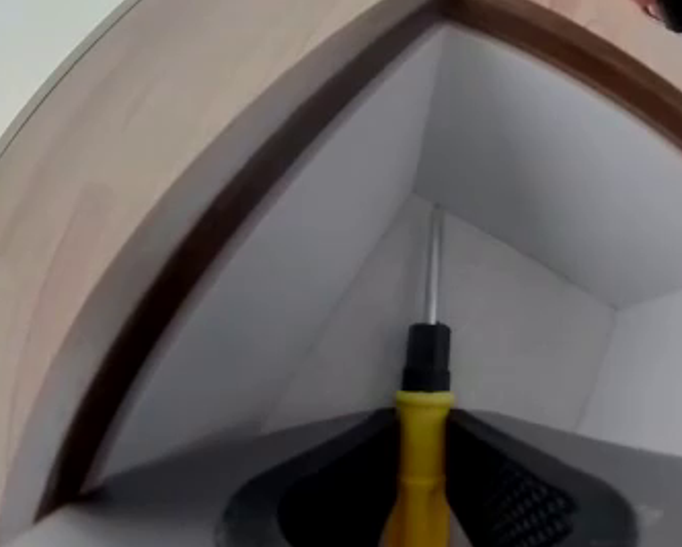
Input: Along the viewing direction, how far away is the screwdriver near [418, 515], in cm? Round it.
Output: 9 centimeters
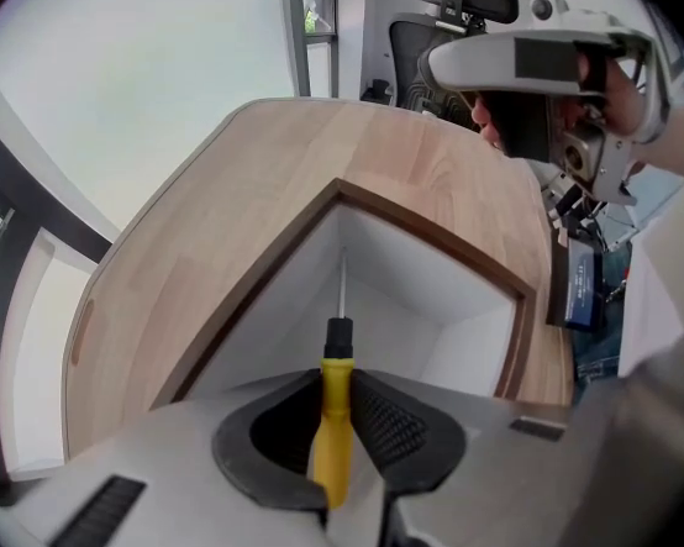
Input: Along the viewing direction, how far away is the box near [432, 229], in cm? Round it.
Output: 9 centimeters
